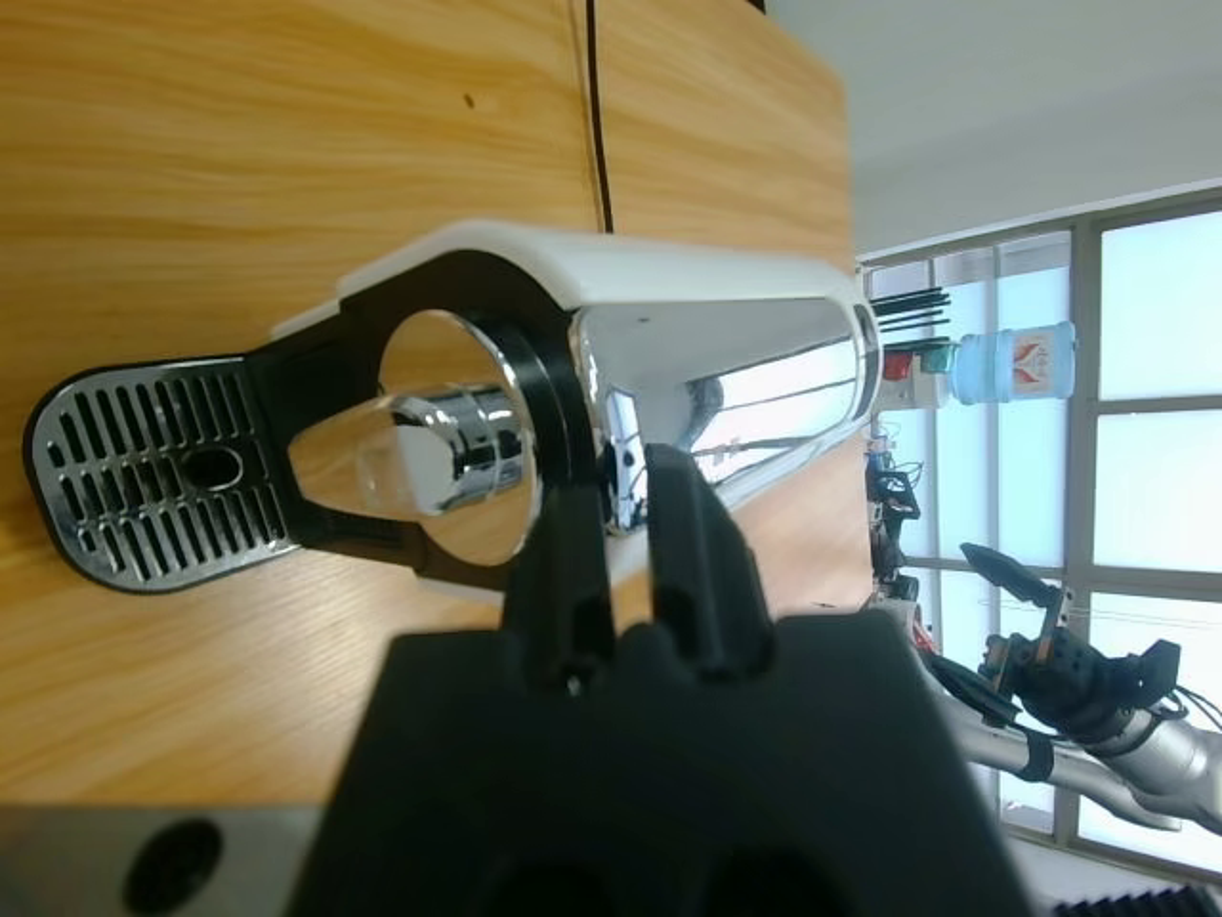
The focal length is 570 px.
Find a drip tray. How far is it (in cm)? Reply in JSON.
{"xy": [146, 459], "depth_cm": 20.9}
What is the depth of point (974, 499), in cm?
248.4
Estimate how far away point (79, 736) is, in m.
0.21
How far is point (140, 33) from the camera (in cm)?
21.7
